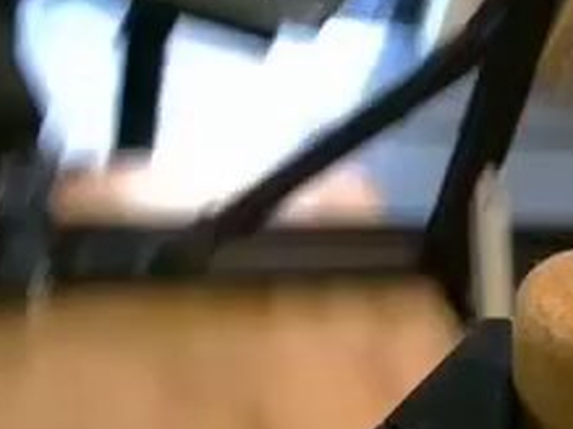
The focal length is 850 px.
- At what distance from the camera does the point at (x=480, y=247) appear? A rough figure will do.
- 67 cm
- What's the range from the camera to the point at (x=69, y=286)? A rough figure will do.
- 64 cm
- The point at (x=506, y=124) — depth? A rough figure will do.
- 64 cm
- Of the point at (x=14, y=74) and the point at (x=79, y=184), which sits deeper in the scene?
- The point at (x=79, y=184)
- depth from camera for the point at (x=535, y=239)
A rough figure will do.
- 77 cm
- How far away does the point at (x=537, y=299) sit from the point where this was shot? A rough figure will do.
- 9 cm
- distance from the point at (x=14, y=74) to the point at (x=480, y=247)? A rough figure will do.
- 35 cm
